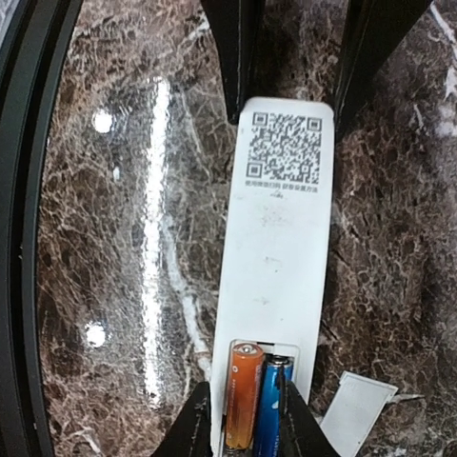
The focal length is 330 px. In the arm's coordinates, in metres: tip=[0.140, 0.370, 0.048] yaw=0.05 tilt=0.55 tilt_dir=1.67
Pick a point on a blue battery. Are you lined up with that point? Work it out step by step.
Blue battery: pixel (268, 419)
Where the gripper would land: (244, 389)
Gap right in the picture ≈ 0.008 m
Gap up in the picture ≈ -0.011 m
Picture right, in the arm's axes = (cos(yaw), sin(yaw)) = (cos(0.05), sin(0.05)) = (0.999, 0.050)
Picture up, in the arm's axes = (-sin(yaw), cos(yaw)) = (-0.050, 0.999)
Move = gap right × picture right + gap up × picture up = 0.008 × (0.999, 0.050) + (-0.011) × (-0.050, 0.999) = (0.009, -0.011) m
Goal = tip + move = (0.140, 0.370) + (0.009, -0.011) = (0.149, 0.359) m
Distance to move = √(0.009² + (-0.011)²) = 0.014 m
Lined up (within 0.02 m)? 0.014 < 0.02, so yes
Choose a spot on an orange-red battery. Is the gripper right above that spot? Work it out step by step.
Orange-red battery: pixel (247, 354)
Where the gripper would land: (244, 389)
Gap right in the picture ≈ 0.002 m
Gap up in the picture ≈ 0.012 m
Picture right, in the arm's axes = (cos(yaw), sin(yaw)) = (cos(0.05), sin(0.05)) = (0.999, 0.050)
Picture up, in the arm's axes = (-sin(yaw), cos(yaw)) = (-0.050, 0.999)
Move = gap right × picture right + gap up × picture up = 0.002 × (0.999, 0.050) + 0.012 × (-0.050, 0.999) = (0.001, 0.012) m
Goal = tip + move = (0.140, 0.370) + (0.001, 0.012) = (0.141, 0.382) m
Distance to move = √(0.001² + 0.012²) = 0.012 m
Lined up (within 0.02 m)? 0.012 < 0.02, so yes
